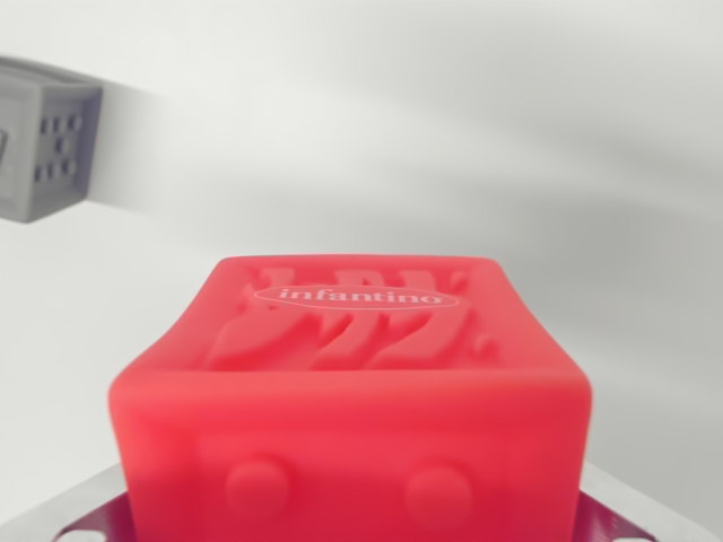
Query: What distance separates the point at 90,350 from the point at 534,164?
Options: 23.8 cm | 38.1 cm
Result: 23.8 cm
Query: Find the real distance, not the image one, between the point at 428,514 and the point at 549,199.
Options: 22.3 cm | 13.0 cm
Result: 22.3 cm
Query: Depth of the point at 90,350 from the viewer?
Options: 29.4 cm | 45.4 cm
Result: 29.4 cm
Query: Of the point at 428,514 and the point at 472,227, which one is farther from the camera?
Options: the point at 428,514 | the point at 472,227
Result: the point at 472,227
